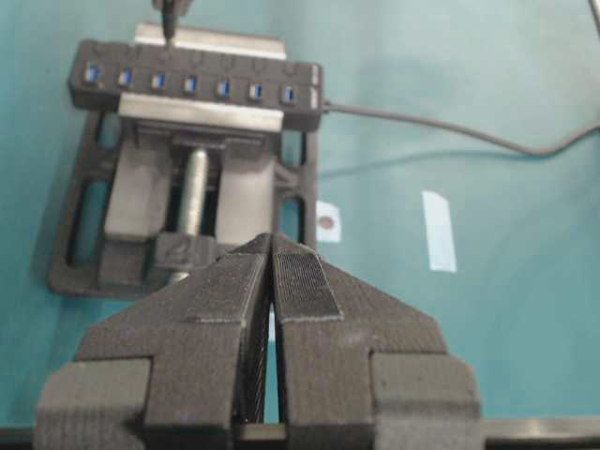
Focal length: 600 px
Point [400, 134] and point [207, 235]: which one is nearer to the camera?
Point [207, 235]

What's the depth to point [410, 247]?
391 millimetres

Any idea how far point [400, 134] is from point [144, 110]?
189 millimetres

What's the range from the camera to point [438, 226]?
402 millimetres

Between point [242, 216] and point [207, 235], how far is it?
27 millimetres

